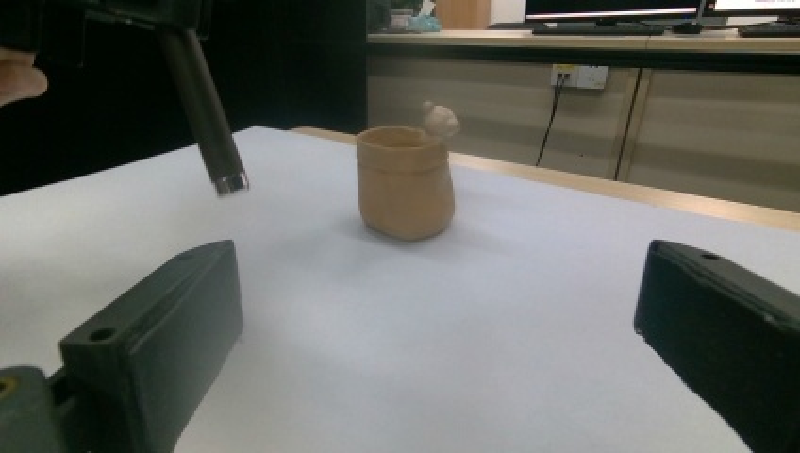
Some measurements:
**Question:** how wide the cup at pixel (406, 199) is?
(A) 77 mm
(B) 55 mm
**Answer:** A

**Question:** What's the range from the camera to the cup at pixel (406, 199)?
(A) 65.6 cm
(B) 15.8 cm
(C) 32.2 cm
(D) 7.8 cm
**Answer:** C

